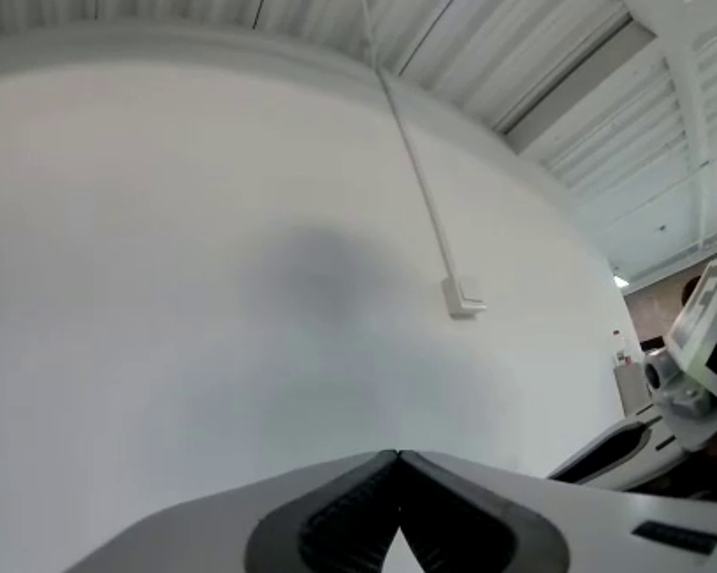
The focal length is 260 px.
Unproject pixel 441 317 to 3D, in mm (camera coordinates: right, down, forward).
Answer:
(167, 61, 512)

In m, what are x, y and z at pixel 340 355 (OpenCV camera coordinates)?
(-0.030, 0.105, 0.397)

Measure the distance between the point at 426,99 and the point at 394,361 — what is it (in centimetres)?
126.2

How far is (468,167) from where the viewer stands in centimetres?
92.0

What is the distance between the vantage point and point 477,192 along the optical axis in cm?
85.1

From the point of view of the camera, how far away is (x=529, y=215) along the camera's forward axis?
100.7 cm

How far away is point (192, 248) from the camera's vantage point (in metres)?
0.39

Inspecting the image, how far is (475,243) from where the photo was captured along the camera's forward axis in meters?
0.69

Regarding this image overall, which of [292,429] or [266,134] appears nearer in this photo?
[292,429]

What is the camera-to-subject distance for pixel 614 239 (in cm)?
220.3

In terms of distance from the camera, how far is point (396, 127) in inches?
32.60

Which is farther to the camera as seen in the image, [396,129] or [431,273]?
[396,129]

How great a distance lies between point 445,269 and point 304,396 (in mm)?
406

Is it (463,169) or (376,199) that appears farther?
(463,169)

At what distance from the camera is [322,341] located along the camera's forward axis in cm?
39.8

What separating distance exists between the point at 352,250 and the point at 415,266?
0.14m

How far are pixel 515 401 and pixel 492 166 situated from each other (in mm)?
1030

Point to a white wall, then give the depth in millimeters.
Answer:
[194, 261], 380 millimeters
